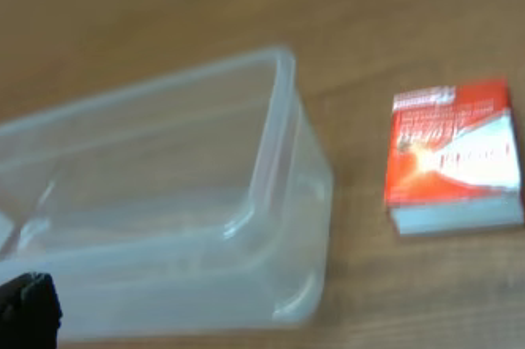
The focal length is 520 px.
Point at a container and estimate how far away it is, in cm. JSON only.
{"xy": [146, 193], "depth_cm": 40.6}
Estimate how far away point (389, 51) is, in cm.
42.2
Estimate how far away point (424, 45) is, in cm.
41.0
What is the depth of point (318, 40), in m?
0.477
